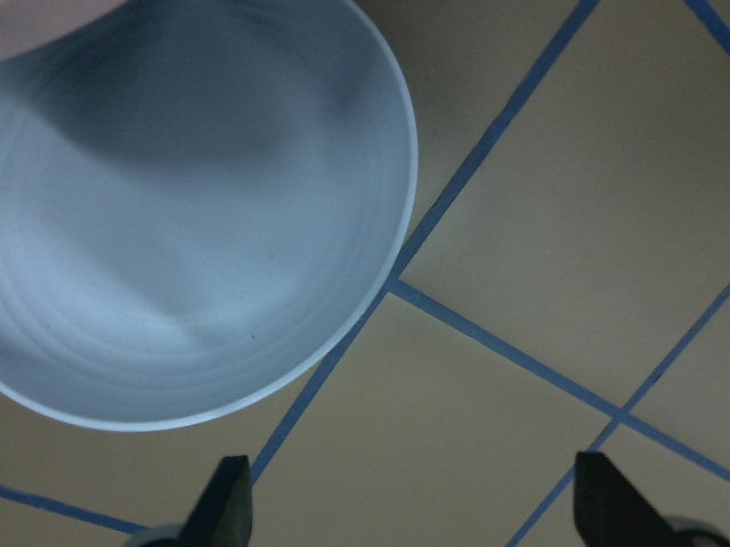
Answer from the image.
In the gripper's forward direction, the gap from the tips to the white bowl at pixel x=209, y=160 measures 10.0 centimeters.
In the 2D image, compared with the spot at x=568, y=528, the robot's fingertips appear higher.
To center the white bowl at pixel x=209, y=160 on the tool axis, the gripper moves 8.8 centimeters left and 10.1 centimeters up.
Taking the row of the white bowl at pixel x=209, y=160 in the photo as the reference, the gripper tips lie below it.
